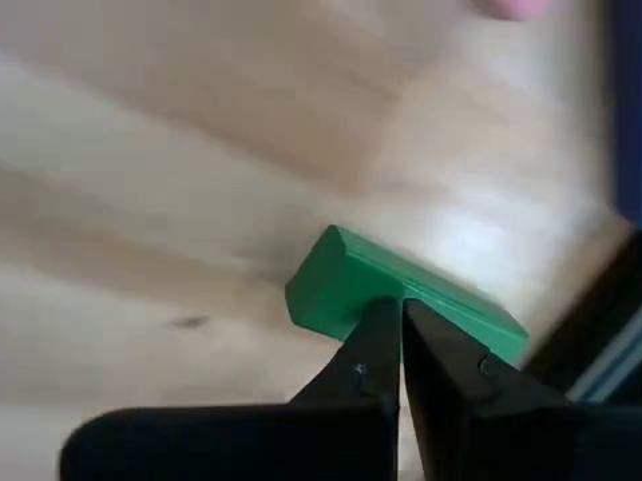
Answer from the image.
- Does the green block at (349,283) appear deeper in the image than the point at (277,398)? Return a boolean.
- false
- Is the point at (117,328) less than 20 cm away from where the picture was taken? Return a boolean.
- true
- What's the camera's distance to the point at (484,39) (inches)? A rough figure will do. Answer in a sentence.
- The point at (484,39) lies at roughly 4 in from the camera.
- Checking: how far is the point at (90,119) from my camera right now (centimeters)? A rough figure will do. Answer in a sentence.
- Along the camera's viewing axis, the point at (90,119) is 9 cm out.
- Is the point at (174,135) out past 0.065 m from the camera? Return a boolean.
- true
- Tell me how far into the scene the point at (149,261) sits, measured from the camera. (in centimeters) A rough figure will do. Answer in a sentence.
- Along the camera's viewing axis, the point at (149,261) is 11 cm out.
